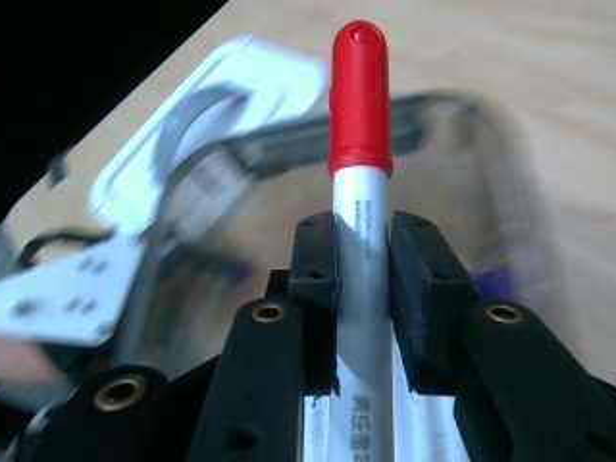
1. Is the red cap located at x=359, y=95 nearer the camera than the surface at x=212, y=206 is?
yes
2. how far away is the red cap located at x=359, y=95 from the surface at x=557, y=206
(in centimeters)
20.2 centimetres
3. distance camera the surface at x=557, y=206
(in centimeters)
26.1 centimetres
4. For this image, determine the depth of the surface at x=353, y=124. (in centimeters)
12.0 centimetres
5. Depth of the surface at x=462, y=349 from the viewer? (in centimeters)
6.8 centimetres
6. What depth does the camera see the surface at x=318, y=77 at? (in centimeters)
39.5 centimetres
7. i need the depth for the surface at x=56, y=320
(in centimeters)
20.3 centimetres
